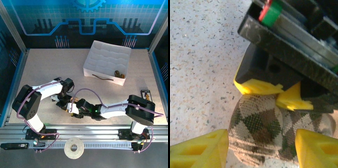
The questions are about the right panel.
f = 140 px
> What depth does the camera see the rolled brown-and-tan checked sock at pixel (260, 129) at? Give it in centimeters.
9.8cm
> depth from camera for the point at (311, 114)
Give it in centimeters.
13.8cm
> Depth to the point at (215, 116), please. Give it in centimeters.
13.6cm
